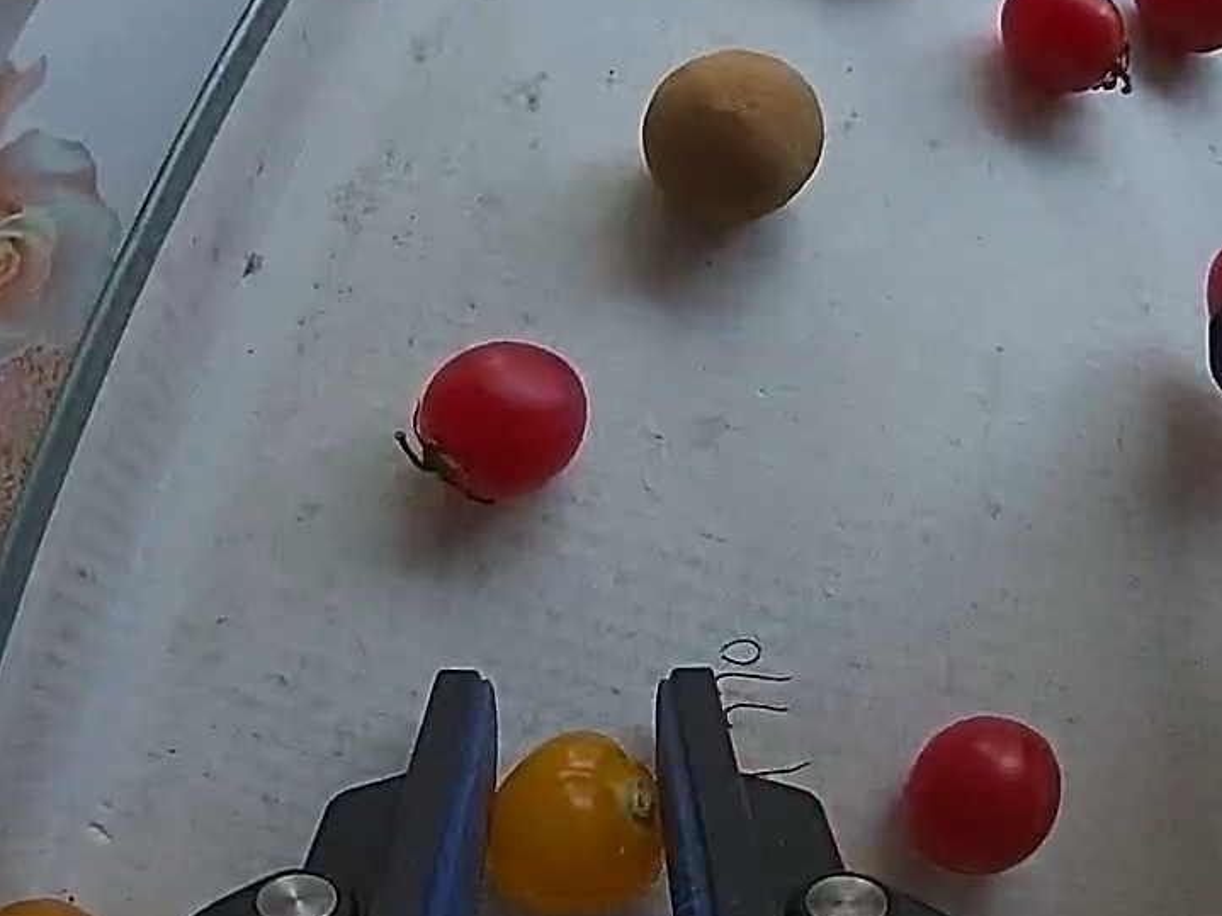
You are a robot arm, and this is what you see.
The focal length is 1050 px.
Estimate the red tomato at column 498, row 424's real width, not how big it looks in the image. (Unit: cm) ~2.0cm.
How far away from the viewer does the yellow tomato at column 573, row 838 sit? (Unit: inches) ~4.3in.
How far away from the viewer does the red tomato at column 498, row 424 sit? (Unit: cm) ~12.6cm.
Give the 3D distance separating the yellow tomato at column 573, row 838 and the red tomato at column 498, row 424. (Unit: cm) ~4.9cm.
